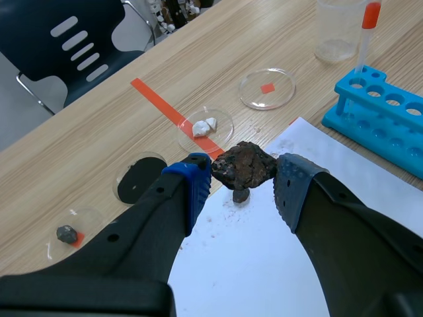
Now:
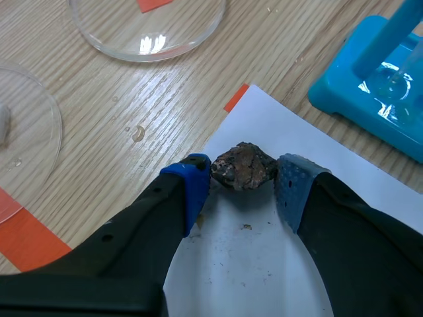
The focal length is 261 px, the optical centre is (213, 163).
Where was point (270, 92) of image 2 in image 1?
[307, 119]
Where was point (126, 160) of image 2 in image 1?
[253, 138]
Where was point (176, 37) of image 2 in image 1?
[274, 102]
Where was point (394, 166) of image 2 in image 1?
[350, 146]
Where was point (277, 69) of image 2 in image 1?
[311, 113]
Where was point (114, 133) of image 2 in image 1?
[250, 130]
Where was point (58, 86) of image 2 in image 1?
[232, 115]
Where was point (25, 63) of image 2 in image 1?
[222, 108]
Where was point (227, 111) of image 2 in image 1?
[289, 125]
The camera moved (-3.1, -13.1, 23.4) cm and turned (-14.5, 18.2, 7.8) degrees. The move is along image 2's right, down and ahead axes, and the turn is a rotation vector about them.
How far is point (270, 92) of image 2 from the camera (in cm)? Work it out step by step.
Match in image 1: (307, 119)
Lens distortion: small
Corrected for the turn = (307, 119) rotated by (14.5, -18.2, -7.8) degrees = (213, 44)
Shift in x = 213 − 270 = -57 px
Pixels from centre = 213 − 213 = 0 px
Depth = (focal length × move right − pixels from centre × move ahead) / shift = (261 × (-3.1) − 0 × 23.4) / (-57) = (-809.1 − 0) / (-57) = -809.1 / (-57) = 14.2 cm
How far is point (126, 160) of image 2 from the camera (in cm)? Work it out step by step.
Match in image 1: (253, 138)
Lens distortion: small
Corrected for the turn = (253, 138) rotated by (14.5, -18.2, -7.8) degrees = (160, 68)
Shift in y = 68 − 160 = -92 px
Pixels from centre = 68 − 163 = -95 px
Depth = (focal length × move down − pixels from centre × move ahead) / shift = (261 × (-13.1) − (-95) × 23.4) / (-92) = (-3419.1 − (-2223)) / (-92) = -1196.1 / (-92) = 13.0 cm
